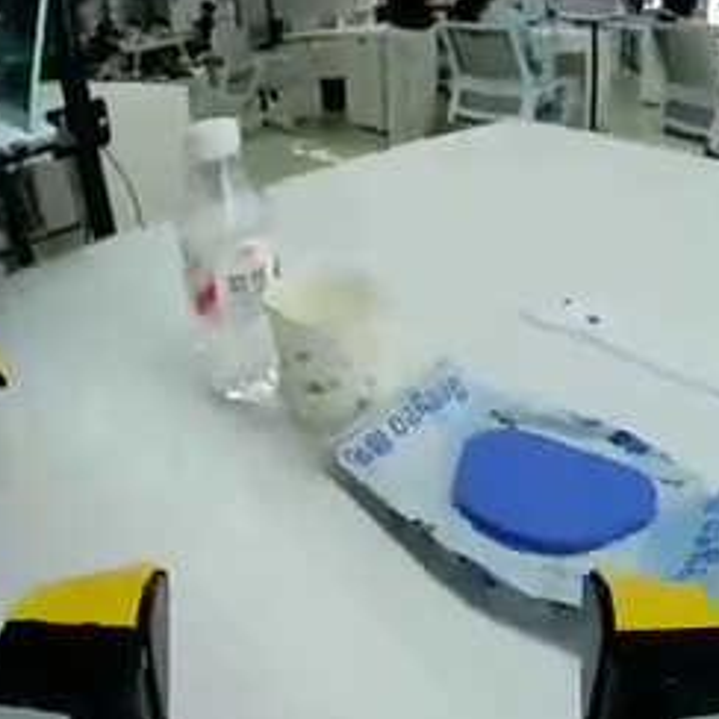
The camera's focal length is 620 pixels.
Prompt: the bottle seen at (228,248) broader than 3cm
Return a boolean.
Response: True

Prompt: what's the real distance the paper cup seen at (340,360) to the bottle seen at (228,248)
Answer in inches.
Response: 3.5in.

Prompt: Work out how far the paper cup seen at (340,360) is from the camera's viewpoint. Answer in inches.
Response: 13.1in.

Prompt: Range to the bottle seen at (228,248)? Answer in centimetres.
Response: 34.6cm.

